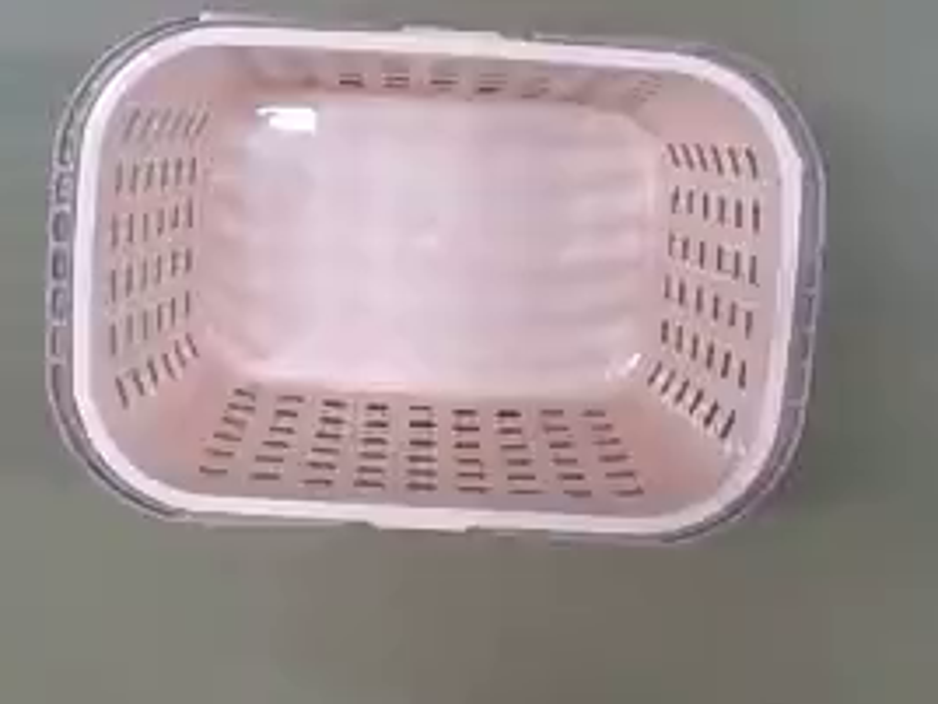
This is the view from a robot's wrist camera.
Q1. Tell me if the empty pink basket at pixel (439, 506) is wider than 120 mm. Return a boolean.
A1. true

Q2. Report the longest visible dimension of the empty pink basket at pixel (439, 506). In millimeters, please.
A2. 300

